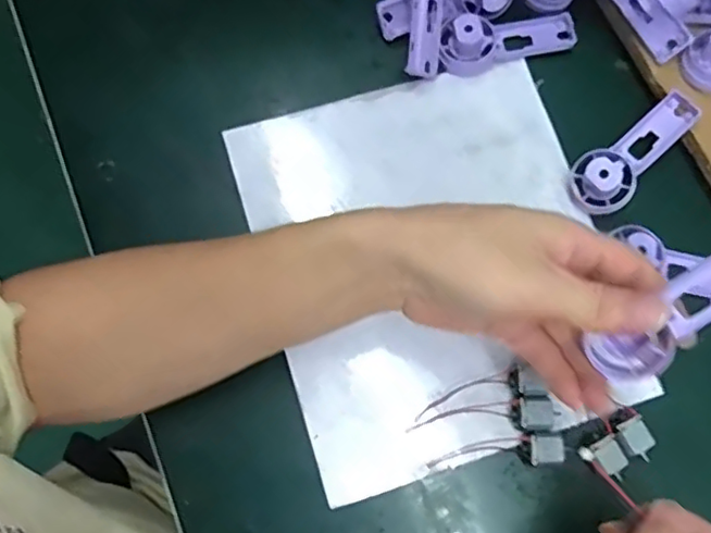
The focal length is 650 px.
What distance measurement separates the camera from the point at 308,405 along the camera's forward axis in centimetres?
38.2

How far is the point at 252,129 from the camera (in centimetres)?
43.2

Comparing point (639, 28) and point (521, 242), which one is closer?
point (521, 242)

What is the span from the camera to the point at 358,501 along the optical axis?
0.368 metres

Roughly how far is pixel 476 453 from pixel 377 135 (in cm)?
21.1

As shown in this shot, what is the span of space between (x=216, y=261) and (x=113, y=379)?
81 mm

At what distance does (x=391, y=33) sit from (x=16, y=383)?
12.36 inches

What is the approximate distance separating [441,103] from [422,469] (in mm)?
239

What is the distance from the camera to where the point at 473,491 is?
37.1 centimetres

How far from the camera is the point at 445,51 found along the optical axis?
17.35 inches

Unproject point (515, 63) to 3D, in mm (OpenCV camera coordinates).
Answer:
(112, -139, 445)

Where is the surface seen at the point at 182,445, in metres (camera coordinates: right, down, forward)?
(-0.097, 0.102, 0.372)

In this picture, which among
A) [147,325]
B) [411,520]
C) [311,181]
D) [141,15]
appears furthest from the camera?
[141,15]

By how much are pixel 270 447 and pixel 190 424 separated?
1.85 inches

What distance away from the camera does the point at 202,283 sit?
12.26 inches

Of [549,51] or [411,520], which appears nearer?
[411,520]

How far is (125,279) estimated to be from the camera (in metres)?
0.323

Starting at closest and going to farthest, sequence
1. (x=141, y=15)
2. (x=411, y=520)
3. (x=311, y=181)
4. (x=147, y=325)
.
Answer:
(x=147, y=325) → (x=411, y=520) → (x=311, y=181) → (x=141, y=15)

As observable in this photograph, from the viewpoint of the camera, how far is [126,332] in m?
0.318

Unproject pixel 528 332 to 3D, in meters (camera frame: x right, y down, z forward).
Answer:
(0.089, 0.034, 0.323)

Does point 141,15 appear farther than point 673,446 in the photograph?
Yes

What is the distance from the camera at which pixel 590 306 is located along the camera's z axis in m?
0.274

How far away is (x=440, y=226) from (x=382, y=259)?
3.0 centimetres
